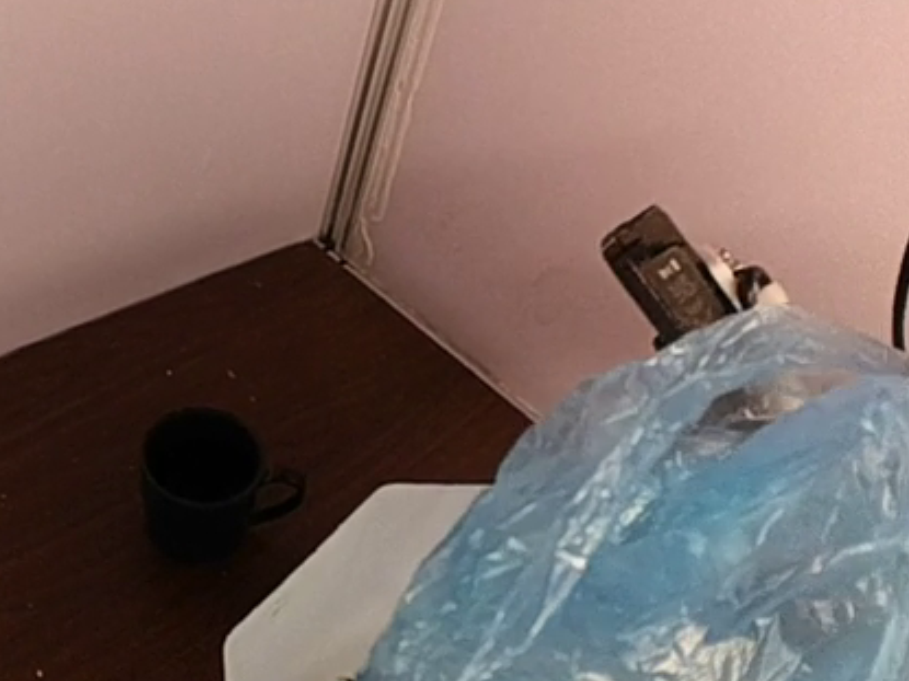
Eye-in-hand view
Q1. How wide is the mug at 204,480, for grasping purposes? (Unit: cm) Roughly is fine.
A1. 11

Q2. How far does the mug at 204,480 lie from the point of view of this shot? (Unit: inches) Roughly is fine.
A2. 22

